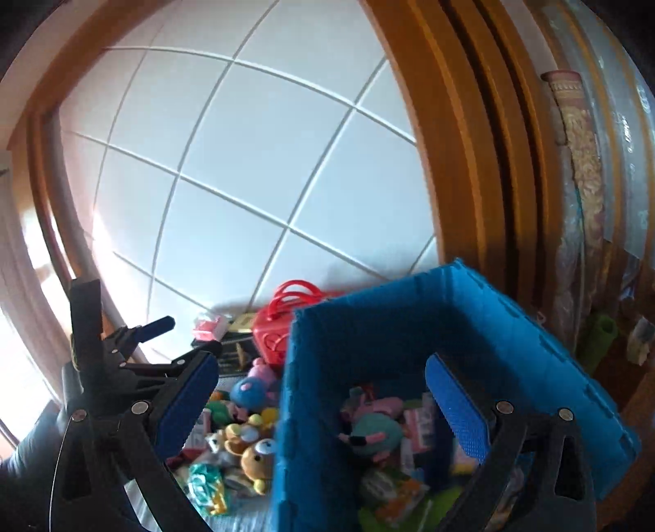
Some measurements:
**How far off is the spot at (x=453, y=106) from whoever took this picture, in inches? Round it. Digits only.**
19

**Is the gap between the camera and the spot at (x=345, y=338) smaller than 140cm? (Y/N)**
Y.

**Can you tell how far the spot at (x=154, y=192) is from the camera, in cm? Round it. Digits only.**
72

